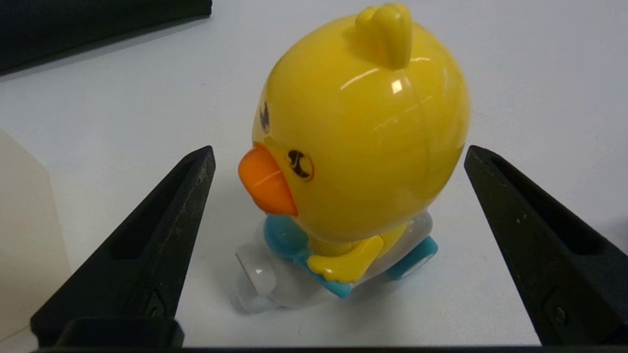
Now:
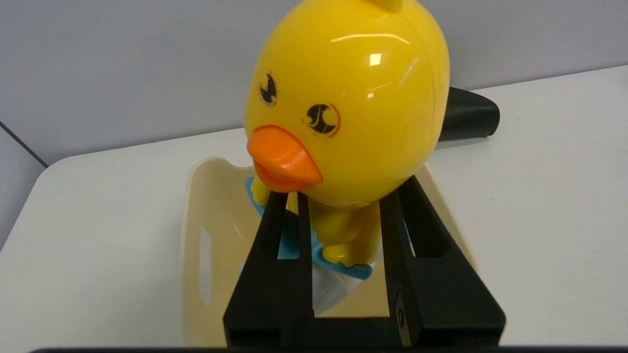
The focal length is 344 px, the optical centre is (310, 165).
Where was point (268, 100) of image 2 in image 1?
on the gripper
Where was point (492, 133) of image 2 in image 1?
[209, 16]
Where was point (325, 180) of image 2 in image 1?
moved
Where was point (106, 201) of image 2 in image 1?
out of view
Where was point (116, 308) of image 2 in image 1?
out of view
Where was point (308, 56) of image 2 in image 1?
moved
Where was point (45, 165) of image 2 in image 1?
out of view
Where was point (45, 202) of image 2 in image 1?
out of view
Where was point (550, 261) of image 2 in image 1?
hidden
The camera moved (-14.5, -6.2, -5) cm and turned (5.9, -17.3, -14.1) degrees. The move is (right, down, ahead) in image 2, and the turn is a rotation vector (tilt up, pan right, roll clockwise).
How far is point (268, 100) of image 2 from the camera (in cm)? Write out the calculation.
Match in image 1: it moves with the camera, so can't triangulate
Depth by eye ≈ 9.0 cm
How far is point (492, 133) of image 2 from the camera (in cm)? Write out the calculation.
Match in image 1: (209, 16)
Lens distortion: small
Corrected for the turn = (209, 16) rotated by (-5.9, 17.3, 14.1) degrees = (349, 53)
Parallax in x = 349 − 492 = -143 px
Pixels from centre = 349 − 310 = 39 px
Depth = (focal length × move right − pixels from centre × move ahead) / parallax = (344 × (-14.5) − 39 × (-5)) / (-143) = (-4988 − (-195)) / (-143) = -4793 / (-143) = 33.5 cm
